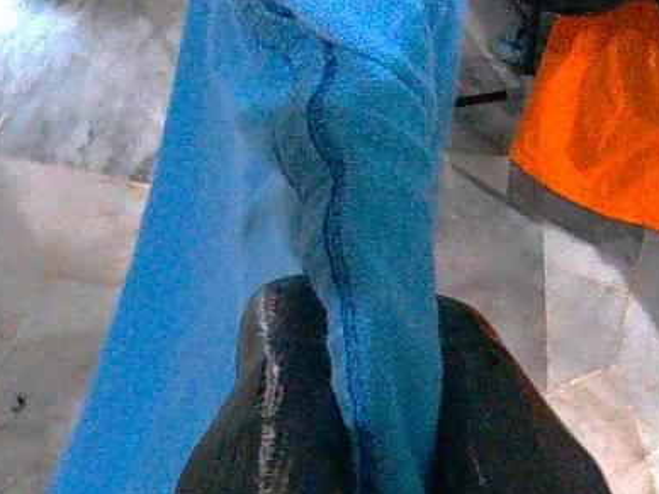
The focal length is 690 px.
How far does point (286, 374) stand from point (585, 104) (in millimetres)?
935

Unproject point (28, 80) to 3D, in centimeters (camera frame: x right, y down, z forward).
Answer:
(-50.5, -27.8, 115.9)

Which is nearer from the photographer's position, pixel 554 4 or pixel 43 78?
pixel 554 4

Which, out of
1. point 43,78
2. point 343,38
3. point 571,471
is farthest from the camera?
point 43,78

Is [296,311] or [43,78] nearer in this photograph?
[296,311]

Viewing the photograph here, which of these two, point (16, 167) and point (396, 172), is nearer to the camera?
point (396, 172)

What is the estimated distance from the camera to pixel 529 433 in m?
0.062

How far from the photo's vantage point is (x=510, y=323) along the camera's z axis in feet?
3.176

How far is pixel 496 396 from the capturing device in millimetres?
65

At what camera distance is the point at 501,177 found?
115.8 centimetres

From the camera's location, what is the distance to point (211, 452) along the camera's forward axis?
0.062 m

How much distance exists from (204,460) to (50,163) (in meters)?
1.079

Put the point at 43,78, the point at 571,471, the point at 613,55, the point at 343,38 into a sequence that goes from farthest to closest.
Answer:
the point at 43,78 → the point at 613,55 → the point at 343,38 → the point at 571,471

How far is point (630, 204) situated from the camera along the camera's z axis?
91.9cm

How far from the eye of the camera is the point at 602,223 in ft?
3.695

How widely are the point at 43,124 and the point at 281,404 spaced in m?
1.151

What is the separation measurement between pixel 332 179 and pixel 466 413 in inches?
1.08

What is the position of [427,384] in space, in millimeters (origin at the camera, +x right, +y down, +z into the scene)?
(9, 13, 65)

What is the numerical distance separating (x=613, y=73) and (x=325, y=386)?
91.0cm

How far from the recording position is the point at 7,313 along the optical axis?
2.875 ft

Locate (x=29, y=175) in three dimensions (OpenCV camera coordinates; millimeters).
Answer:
(-447, -105, 1024)

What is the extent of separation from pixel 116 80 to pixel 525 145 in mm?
689

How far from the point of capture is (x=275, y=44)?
0.093 m
